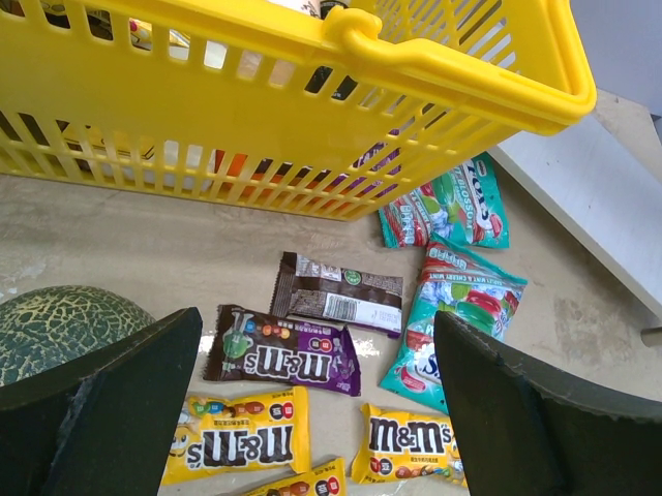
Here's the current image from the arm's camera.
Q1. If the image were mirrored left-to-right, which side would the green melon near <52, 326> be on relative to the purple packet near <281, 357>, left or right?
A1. Right

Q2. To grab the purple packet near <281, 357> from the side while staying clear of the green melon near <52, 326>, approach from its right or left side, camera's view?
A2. Right

